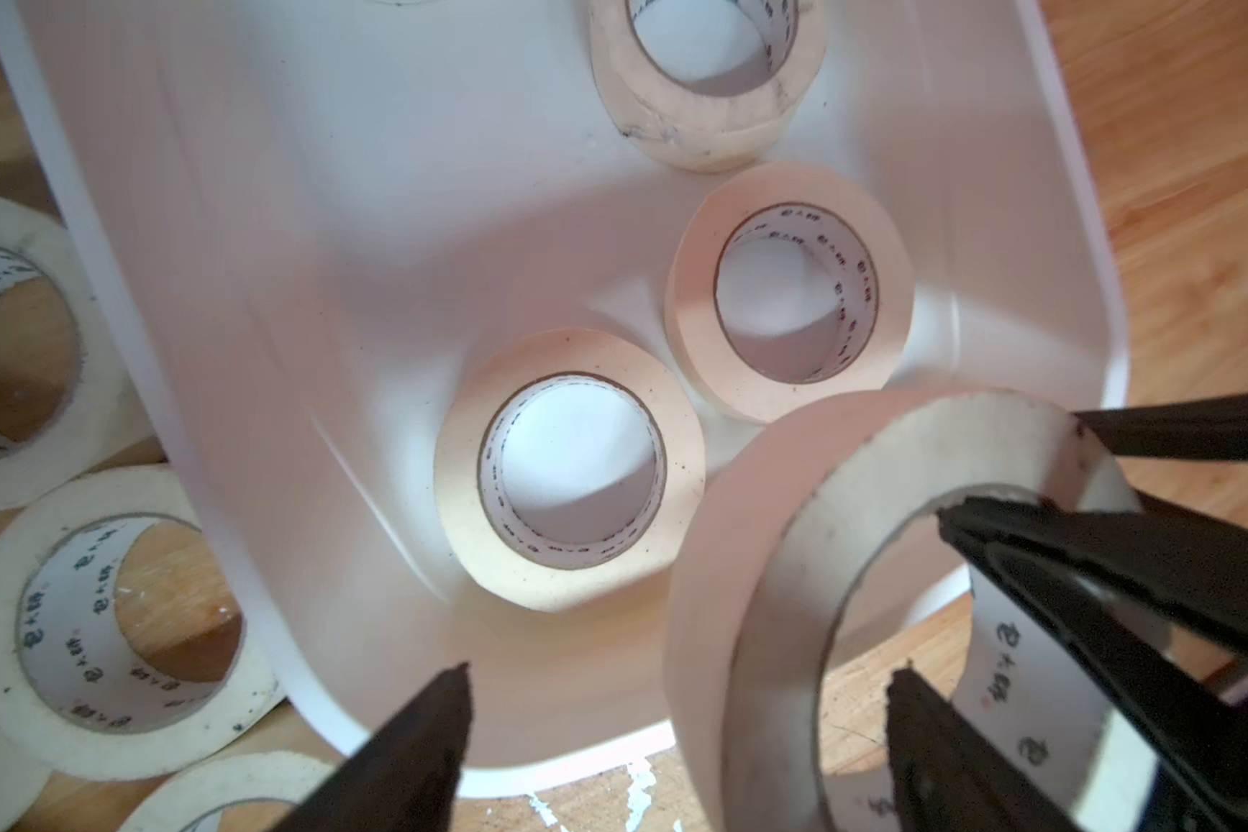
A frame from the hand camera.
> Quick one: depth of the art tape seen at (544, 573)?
The camera is 180 millimetres from the art tape seen at (544, 573).
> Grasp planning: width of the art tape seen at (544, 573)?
Approximately 102 millimetres.
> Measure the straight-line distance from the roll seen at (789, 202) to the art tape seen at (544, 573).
I'd say 166 millimetres.
